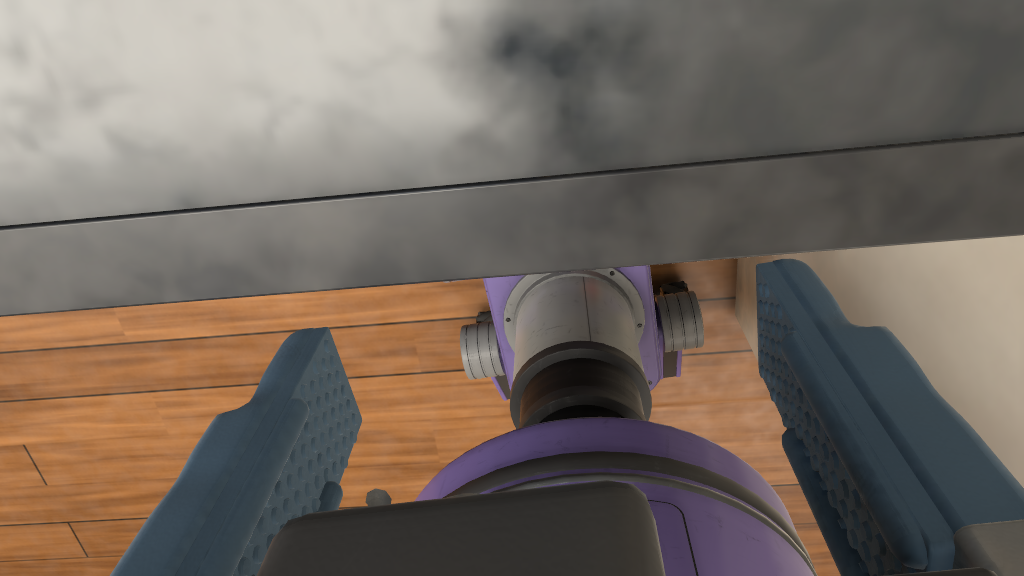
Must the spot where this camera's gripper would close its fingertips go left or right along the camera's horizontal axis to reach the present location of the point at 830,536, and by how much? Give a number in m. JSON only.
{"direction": "right", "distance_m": 0.044}

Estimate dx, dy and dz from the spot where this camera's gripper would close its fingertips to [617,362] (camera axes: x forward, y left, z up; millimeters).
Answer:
(602, -109, -69)

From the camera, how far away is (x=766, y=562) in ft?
1.403

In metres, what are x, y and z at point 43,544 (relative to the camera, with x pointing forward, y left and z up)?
(1.818, 1.242, -0.680)

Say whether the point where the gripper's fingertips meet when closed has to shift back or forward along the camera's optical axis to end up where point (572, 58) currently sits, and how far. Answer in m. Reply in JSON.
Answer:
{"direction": "forward", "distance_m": 0.137}

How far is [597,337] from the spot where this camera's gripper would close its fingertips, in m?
0.630

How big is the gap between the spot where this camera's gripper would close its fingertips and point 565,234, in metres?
0.178

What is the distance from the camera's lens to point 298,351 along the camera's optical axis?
0.147 meters

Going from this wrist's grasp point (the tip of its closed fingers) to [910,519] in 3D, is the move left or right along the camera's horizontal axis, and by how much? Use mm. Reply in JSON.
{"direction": "right", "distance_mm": 41}

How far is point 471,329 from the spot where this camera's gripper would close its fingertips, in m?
0.938

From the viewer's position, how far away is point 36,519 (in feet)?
5.819

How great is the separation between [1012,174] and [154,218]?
0.400 meters

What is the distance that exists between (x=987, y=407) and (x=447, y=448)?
1211 millimetres

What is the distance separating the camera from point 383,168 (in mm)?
321

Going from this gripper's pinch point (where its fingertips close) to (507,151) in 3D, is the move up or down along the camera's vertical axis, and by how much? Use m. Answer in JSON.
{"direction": "up", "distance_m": 0.076}

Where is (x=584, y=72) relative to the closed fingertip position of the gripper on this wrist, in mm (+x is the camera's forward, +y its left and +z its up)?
(139, -24, 107)

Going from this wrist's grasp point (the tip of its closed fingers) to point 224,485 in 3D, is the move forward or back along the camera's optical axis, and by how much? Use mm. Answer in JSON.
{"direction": "back", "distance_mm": 45}

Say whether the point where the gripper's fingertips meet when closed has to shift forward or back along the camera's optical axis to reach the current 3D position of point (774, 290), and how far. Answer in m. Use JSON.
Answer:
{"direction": "back", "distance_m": 0.023}

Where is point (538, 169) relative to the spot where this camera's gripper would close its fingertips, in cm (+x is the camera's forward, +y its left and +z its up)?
(16.1, -0.5, 6.9)

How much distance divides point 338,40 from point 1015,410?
0.550m
